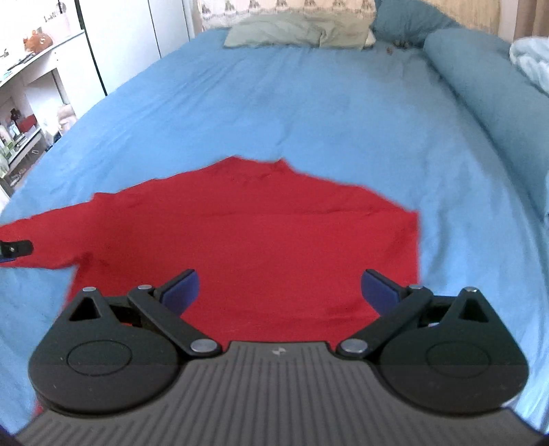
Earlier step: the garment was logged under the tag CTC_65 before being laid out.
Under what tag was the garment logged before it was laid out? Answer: CTC_65
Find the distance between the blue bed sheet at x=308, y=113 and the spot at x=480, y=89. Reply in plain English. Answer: 497 millimetres or so.
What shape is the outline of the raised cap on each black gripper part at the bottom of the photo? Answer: Round, like a circle
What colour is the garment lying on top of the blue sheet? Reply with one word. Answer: Red
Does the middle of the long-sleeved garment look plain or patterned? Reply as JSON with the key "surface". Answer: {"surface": "plain"}
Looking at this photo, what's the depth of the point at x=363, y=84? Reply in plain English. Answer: The point at x=363, y=84 sits about 601 millimetres away.
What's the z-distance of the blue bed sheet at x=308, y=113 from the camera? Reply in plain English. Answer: Depth: 500 millimetres.
